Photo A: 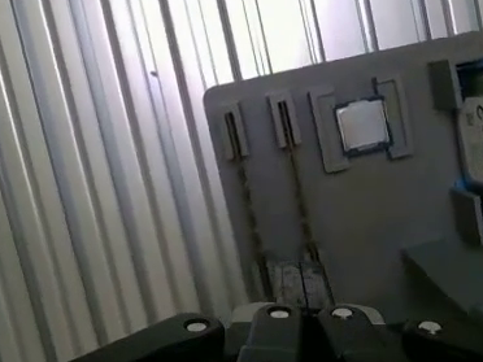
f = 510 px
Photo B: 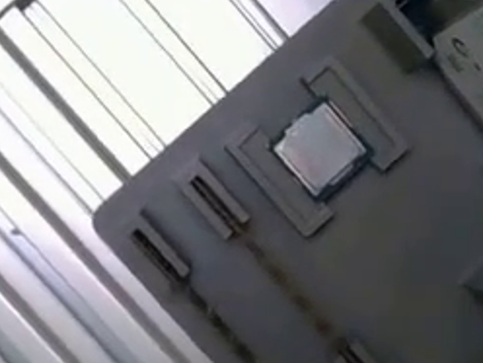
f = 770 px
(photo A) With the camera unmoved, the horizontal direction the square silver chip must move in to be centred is left.
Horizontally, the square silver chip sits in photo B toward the right.
